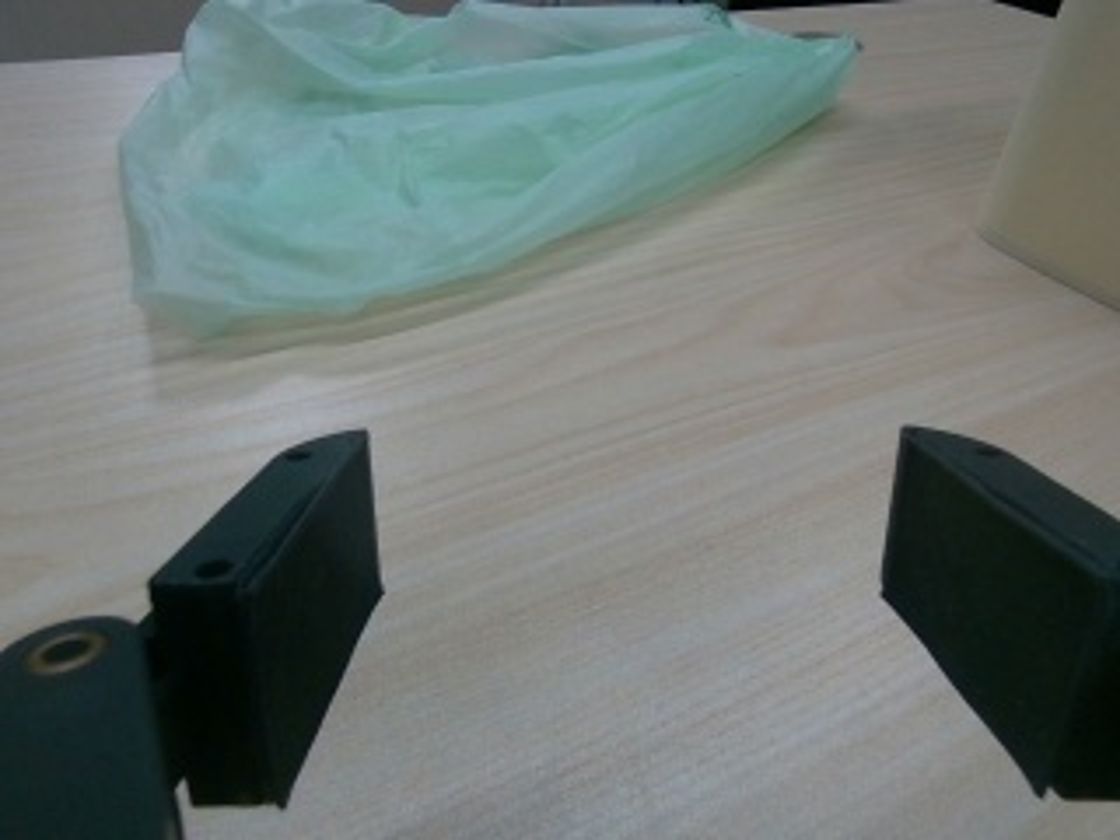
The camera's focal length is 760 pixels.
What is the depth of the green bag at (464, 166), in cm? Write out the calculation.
True span ≈ 24.6 cm
Edges: (120, 166), (736, 166)
Span in pixels = 736 − 120 = 616 px
Distance from the camera = focal length × true span / span in pixels = 760 × 24.6 / 616 = 30.4 cm
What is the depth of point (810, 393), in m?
0.225
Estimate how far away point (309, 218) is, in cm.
26.0
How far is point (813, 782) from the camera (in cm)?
13.8
